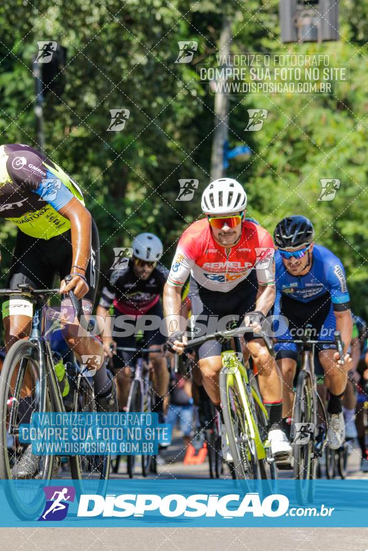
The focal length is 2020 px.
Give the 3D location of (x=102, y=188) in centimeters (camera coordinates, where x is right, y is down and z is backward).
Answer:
(-129, -138, -3194)

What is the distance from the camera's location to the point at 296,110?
45.8m

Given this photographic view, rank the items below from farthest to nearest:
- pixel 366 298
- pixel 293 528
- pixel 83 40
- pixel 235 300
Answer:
pixel 366 298, pixel 83 40, pixel 235 300, pixel 293 528

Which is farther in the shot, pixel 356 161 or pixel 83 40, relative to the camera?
pixel 356 161

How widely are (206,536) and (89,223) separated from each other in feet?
7.24

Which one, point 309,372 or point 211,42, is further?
point 211,42

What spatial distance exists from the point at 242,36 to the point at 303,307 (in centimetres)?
2939

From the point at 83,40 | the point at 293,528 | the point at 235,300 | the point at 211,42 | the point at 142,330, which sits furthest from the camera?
the point at 211,42

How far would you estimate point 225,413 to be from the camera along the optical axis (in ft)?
41.8

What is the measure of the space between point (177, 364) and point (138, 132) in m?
14.0

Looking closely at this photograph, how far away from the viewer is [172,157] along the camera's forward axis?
1335 inches

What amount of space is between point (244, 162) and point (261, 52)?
4025mm

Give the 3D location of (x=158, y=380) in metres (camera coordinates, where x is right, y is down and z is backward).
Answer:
(-0.27, 1.15, -22.05)

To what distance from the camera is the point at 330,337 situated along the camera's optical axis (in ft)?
56.1

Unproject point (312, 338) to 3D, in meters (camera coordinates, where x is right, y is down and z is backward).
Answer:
(1.09, 0.53, -17.11)

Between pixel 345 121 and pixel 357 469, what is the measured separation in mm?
21332

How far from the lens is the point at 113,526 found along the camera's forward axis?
11.6 metres

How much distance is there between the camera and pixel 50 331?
481 inches

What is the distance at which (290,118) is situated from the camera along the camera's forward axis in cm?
4566

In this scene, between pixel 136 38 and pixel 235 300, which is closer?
pixel 235 300

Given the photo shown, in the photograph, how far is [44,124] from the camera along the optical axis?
107ft

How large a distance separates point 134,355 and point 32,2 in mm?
10162

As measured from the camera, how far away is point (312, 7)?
20.5 meters
